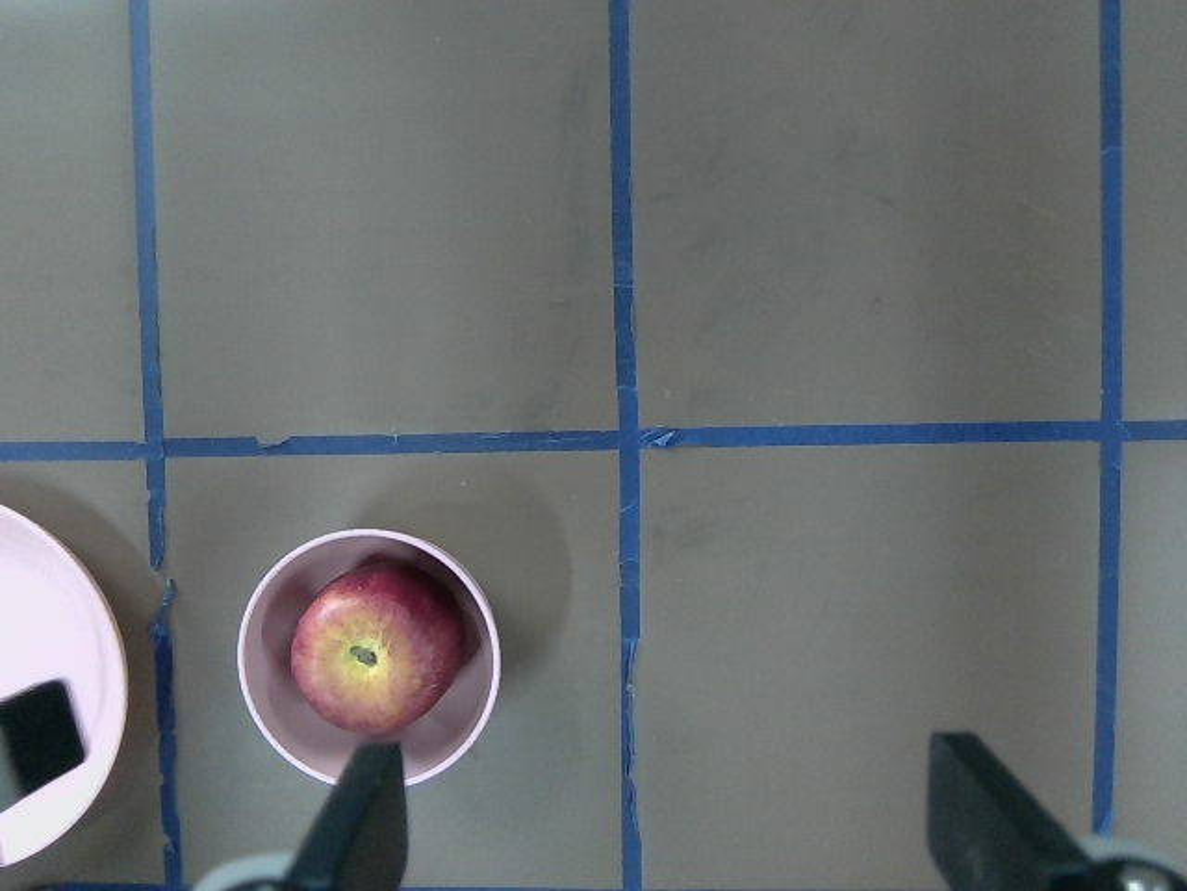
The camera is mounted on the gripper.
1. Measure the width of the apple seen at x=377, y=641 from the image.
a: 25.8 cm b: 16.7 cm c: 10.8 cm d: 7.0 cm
d
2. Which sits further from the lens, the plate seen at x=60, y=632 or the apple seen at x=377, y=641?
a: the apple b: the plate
b
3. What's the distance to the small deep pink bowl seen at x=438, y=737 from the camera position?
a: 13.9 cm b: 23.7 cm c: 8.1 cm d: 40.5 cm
d
